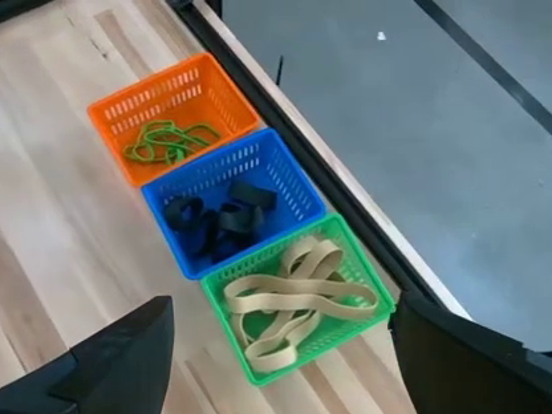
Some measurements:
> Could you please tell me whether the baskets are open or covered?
The baskets are all open at the top.
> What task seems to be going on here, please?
Sorting bands and cords into baskets
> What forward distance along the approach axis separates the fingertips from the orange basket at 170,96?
approximately 43.4 cm
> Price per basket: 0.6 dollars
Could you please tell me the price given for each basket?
The price given is 0.6 dollars per basket.
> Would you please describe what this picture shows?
Orange, blue and green plastic baskets sit in a row on a pale wooden surface, holding a green cord, dark strips and beige bands, with dark gripper fingers at the bottom of the view.
